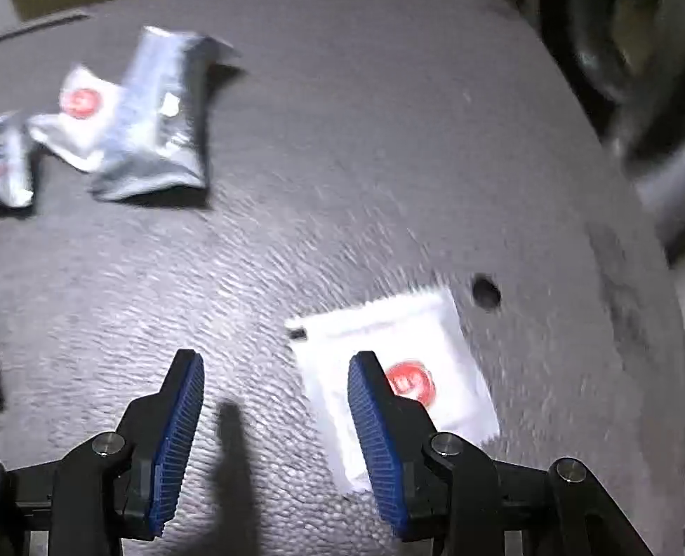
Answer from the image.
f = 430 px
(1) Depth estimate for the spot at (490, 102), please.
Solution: 23.1 centimeters
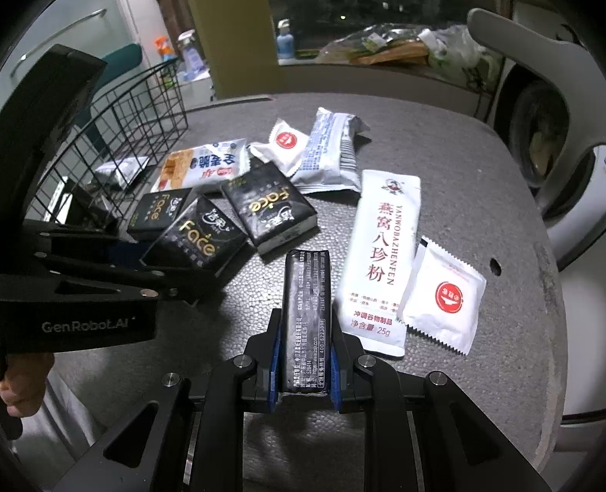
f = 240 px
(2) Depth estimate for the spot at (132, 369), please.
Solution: 13.0 centimeters
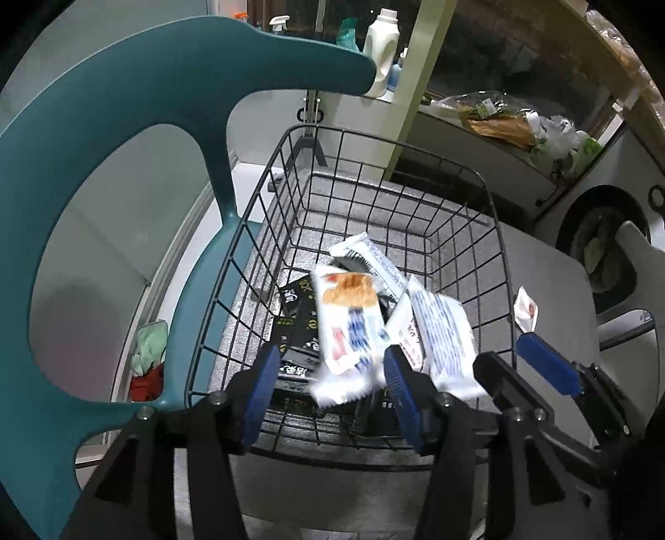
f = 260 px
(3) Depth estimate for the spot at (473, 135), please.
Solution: 69.7 centimeters
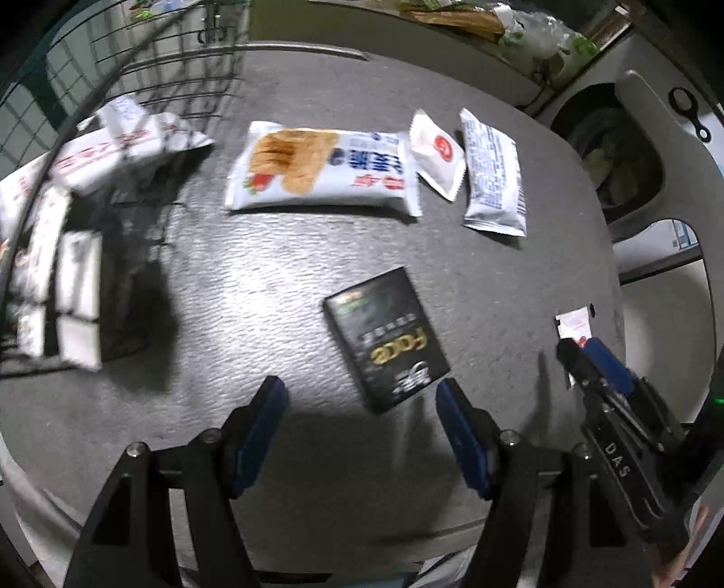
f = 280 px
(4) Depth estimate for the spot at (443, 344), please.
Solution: 18.9 centimeters
